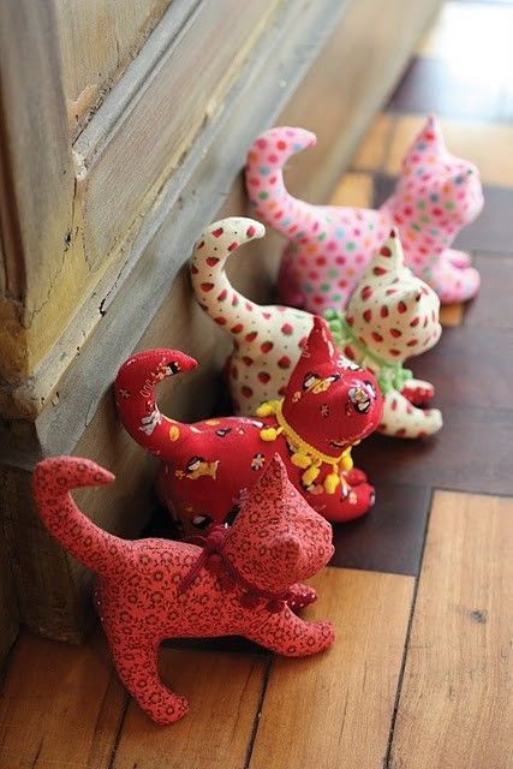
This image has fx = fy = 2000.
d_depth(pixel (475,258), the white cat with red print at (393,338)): 27cm.
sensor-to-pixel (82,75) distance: 126cm.
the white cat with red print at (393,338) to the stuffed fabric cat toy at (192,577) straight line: 26cm.
